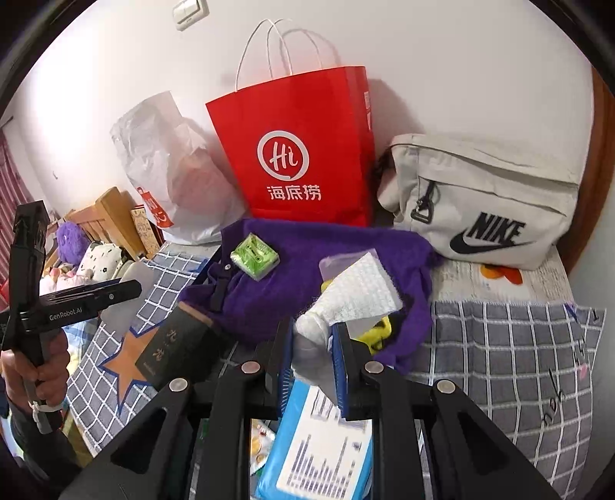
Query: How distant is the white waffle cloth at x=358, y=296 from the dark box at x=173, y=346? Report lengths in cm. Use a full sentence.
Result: The dark box at x=173, y=346 and the white waffle cloth at x=358, y=296 are 24.4 centimetres apart.
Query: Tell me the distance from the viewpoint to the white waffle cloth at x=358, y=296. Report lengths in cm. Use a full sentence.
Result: The white waffle cloth at x=358, y=296 has a depth from the camera of 12.5 centimetres.
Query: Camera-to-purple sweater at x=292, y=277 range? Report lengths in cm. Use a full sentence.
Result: Looking through the camera, the purple sweater at x=292, y=277 is about 36.3 centimetres away.
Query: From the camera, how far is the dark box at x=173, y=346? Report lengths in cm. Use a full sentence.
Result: In this image, the depth of the dark box at x=173, y=346 is roughly 24.3 centimetres.
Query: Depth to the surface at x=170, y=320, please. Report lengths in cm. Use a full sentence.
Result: In camera coordinates, the surface at x=170, y=320 has a depth of 27.4 centimetres.
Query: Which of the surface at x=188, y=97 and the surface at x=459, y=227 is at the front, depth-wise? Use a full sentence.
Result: Looking at the surface at x=188, y=97 and the surface at x=459, y=227, what sits nearer the lens is the surface at x=459, y=227.
